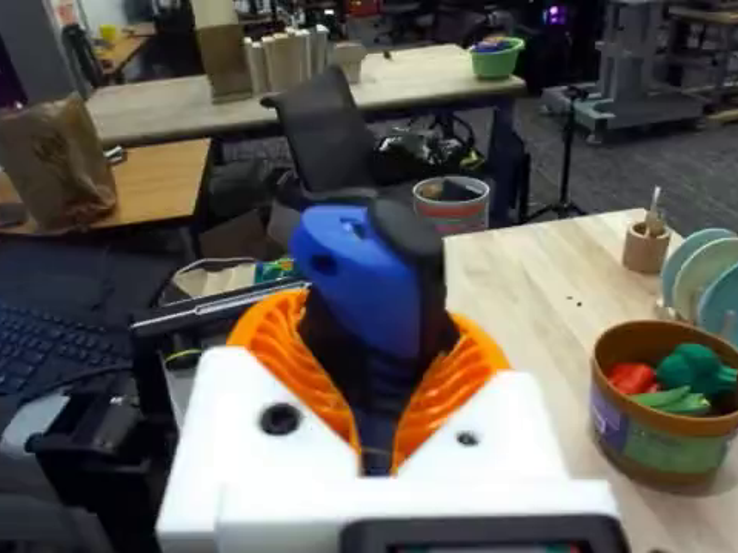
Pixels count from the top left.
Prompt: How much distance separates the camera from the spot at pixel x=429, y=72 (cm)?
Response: 254.9 cm

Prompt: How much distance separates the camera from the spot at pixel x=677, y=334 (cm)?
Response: 56.9 cm

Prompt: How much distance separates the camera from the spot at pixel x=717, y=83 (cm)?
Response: 376.9 cm

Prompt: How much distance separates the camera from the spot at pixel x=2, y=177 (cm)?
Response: 172.1 cm

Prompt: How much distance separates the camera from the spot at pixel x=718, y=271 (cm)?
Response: 65.8 cm

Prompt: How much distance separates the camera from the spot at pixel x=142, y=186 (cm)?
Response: 160.5 cm

